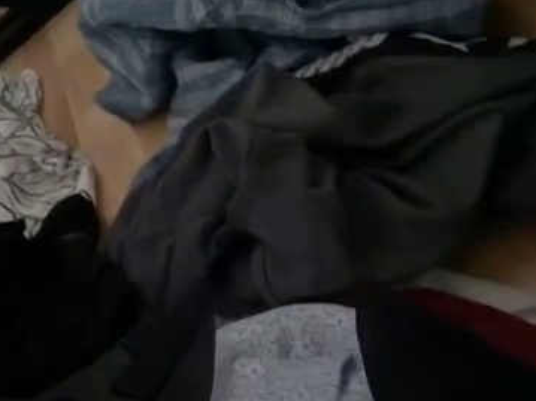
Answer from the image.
Query: How far back from the lens is the light blue garment located at x=281, y=386? Measure in cm. Write numbers in words.
Result: sixteen centimetres
